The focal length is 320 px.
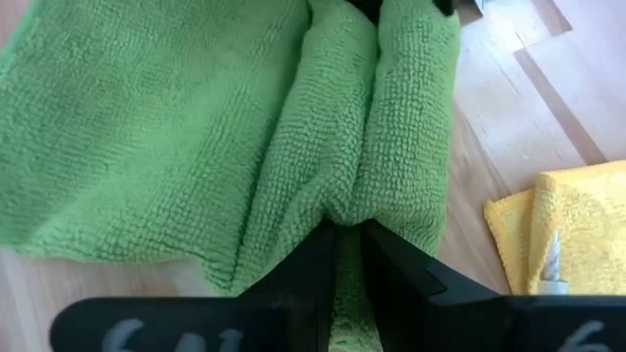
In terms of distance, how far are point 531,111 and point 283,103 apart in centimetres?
11.0

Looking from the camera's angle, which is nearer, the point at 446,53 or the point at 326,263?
the point at 326,263

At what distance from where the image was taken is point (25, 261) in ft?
0.350

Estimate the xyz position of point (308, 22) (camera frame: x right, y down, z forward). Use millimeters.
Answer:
(-3, -68, 137)

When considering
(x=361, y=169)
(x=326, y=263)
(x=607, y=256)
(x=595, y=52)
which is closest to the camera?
(x=326, y=263)

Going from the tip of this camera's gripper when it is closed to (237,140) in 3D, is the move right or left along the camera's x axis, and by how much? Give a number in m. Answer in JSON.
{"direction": "left", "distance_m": 0.040}

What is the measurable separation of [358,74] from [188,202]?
77 mm

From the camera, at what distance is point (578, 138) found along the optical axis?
0.140m

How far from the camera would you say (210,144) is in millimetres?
117

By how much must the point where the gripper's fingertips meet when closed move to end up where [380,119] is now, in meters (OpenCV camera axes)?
(0.012, -0.040, 0.000)

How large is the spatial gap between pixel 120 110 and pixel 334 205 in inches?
3.59

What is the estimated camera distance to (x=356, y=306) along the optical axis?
0.100 m

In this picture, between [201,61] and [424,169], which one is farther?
[201,61]

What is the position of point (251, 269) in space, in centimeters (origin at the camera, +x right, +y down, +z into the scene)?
(-2.1, 2.9, 10.4)

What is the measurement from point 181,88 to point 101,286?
0.078 m

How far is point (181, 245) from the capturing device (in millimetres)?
105

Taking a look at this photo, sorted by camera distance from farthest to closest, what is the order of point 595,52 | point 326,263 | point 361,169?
1. point 595,52
2. point 361,169
3. point 326,263

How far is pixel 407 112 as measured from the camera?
109 millimetres

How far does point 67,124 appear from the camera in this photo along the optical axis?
0.380ft

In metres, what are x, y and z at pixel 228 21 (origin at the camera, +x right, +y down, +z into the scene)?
(-0.038, -0.068, 0.136)

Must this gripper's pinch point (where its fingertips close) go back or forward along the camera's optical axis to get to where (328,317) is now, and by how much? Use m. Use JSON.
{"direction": "back", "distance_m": 0.034}

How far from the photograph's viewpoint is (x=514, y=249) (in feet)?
0.401

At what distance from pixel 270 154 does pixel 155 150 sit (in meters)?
0.044

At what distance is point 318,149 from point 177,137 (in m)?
0.055

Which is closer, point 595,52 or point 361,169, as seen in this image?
point 361,169

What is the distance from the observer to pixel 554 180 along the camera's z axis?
0.129 metres

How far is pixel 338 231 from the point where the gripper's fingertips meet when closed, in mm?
8
